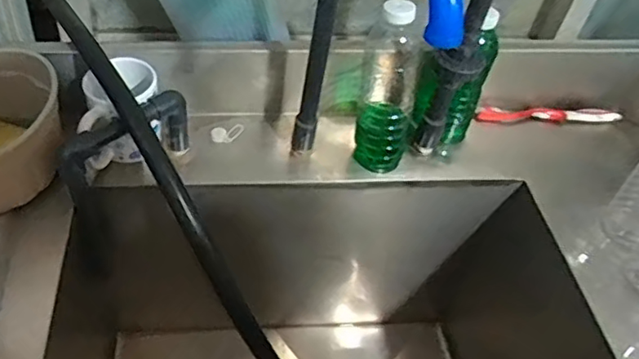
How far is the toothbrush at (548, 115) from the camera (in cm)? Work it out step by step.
Edge pixels: (475, 115), (622, 115)
Real size across the line of sight ≈ 19.0 cm
Size in the image = 622 − 475 = 147 px
Focal length ≈ 570 px
Distance = focal length × real size ÷ size in the image = 570 × 19.0 ÷ 147 = 73.7 cm
